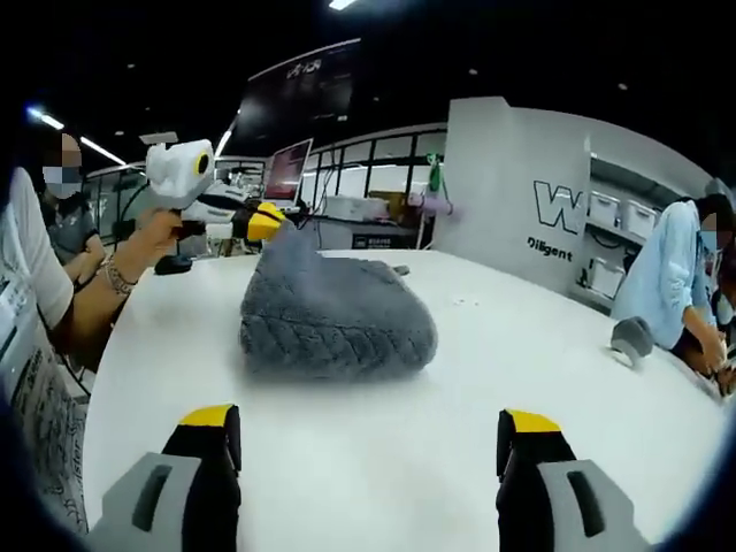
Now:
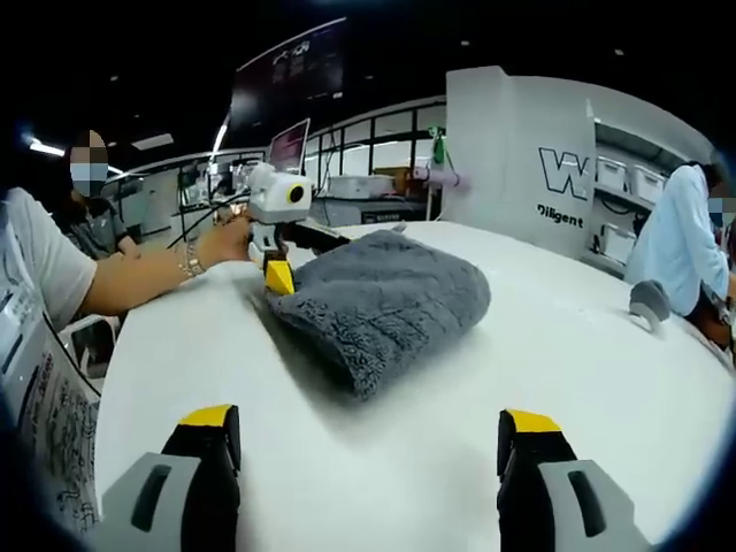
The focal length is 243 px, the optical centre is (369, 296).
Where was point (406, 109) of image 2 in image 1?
[407, 134]
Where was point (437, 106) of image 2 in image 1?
[438, 133]
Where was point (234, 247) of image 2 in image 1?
moved
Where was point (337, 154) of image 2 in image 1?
[335, 173]
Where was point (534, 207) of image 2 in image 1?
[524, 240]
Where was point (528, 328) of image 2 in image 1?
[507, 364]
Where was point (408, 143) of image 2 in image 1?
[406, 168]
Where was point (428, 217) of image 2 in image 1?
[418, 245]
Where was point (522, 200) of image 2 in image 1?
[513, 232]
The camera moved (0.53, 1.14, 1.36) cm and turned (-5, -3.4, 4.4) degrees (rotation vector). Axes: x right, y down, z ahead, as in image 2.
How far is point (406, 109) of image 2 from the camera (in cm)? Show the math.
In image 1: (407, 134)
Lens distortion: too large to triangulate
Estimated depth ≈ 300.6 cm
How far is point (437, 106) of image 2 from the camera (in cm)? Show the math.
In image 1: (438, 133)
Lens distortion: too large to triangulate
Estimated depth ≈ 265.5 cm
